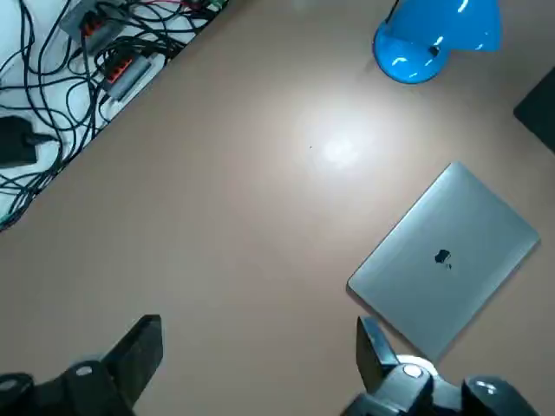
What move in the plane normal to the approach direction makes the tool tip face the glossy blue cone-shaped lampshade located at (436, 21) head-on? Right 15.5 cm; up 21.1 cm
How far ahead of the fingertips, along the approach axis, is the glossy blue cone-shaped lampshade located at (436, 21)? Around 19.1 cm
